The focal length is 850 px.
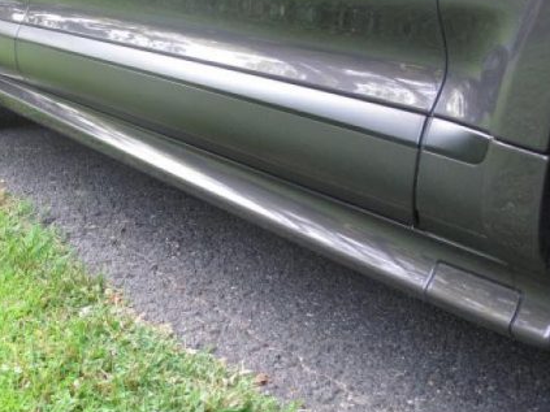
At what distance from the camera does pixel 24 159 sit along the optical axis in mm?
3159

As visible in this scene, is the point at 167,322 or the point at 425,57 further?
the point at 167,322

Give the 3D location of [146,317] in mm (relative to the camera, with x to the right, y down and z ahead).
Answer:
(-302, 262, 1978)

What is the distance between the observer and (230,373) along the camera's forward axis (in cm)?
175

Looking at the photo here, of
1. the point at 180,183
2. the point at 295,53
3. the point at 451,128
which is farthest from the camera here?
the point at 180,183

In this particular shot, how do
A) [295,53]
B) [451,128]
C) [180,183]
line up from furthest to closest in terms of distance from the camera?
[180,183], [295,53], [451,128]

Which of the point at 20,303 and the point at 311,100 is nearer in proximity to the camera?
the point at 311,100

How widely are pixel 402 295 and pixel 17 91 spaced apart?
1.31 meters

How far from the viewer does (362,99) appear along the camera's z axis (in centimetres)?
140

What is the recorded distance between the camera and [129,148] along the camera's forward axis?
2031 millimetres

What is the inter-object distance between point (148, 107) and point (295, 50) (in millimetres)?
492

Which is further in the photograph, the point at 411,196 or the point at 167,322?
the point at 167,322

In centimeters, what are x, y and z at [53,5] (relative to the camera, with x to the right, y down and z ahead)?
(-60, -55, 227)

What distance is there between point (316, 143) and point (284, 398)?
0.53 m

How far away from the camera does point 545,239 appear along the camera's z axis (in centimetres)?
121

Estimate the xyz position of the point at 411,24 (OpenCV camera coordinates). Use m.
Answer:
(0.21, -0.28, 1.34)

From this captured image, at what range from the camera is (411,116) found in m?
1.33

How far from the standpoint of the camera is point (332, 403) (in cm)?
168

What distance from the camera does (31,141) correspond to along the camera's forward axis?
342 centimetres

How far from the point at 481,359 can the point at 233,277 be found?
25.7 inches

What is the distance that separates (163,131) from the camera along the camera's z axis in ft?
6.45

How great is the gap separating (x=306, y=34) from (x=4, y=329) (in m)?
0.92

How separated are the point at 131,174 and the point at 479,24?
1.89 m
